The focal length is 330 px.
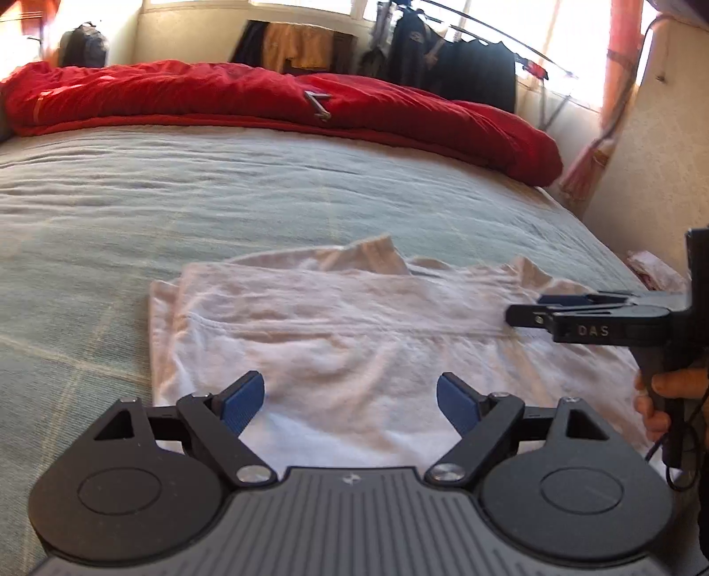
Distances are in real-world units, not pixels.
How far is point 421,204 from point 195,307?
0.35m

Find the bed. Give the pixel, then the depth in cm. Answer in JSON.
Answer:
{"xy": [177, 213], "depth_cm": 29.5}

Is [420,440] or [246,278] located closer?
[420,440]

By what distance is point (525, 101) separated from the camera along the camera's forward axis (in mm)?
2172

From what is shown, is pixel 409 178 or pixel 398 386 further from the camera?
pixel 409 178

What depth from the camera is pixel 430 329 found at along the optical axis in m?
0.24

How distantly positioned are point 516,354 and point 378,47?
2.01m

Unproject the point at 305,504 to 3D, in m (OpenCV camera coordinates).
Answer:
(-0.008, 0.036, 0.050)

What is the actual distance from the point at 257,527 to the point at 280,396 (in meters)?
0.13

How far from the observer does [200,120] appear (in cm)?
60.0

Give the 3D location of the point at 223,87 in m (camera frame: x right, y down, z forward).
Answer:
(-0.292, -0.488, 0.609)

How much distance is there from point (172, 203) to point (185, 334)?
0.679 feet

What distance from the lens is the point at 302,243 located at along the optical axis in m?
0.29

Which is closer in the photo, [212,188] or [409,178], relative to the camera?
[212,188]

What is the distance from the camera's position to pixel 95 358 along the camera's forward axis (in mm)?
149

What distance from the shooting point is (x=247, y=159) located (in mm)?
464

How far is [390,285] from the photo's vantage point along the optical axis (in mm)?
266

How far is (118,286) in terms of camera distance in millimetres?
199
